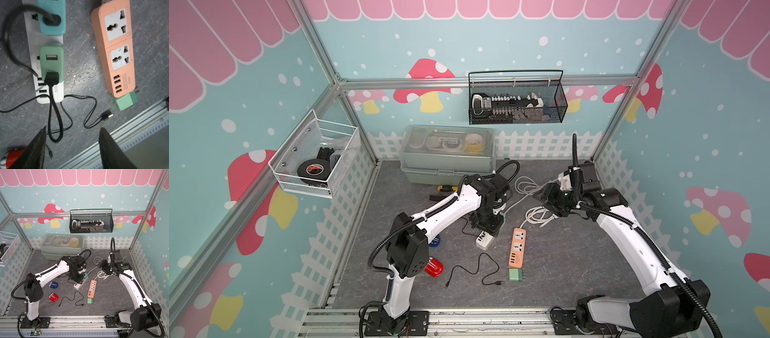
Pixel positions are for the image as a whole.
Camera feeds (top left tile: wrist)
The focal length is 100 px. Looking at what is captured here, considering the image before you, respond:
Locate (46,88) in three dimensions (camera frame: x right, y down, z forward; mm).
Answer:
(-64, 6, 153)

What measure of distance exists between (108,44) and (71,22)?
70 mm

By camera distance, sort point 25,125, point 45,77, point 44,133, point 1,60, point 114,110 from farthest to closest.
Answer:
point 114,110 > point 25,125 > point 1,60 > point 45,77 > point 44,133

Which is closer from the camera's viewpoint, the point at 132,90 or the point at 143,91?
the point at 132,90

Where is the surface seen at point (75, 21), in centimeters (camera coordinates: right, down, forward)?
(-1.5, -9.8, 15.6)

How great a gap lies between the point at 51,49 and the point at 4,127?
8.46 inches

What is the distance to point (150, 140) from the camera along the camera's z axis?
38.3 cm

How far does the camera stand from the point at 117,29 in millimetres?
153

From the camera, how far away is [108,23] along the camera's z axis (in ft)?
0.477

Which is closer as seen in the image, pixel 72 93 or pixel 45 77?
pixel 45 77

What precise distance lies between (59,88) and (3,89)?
0.358ft

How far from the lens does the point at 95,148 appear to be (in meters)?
0.314

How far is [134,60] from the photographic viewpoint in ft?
0.728

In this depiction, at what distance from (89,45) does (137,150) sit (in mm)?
410

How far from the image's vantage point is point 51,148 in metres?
0.260

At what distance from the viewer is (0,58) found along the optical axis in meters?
0.141

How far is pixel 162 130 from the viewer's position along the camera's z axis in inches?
14.64

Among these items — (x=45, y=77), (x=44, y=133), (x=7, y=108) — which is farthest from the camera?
(x=7, y=108)

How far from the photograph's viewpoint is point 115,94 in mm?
205

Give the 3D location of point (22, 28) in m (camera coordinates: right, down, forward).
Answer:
(-0.098, -0.082, 0.135)

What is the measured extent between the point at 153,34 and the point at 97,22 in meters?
0.134

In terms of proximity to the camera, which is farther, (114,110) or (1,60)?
(114,110)

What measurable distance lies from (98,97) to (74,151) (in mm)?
184
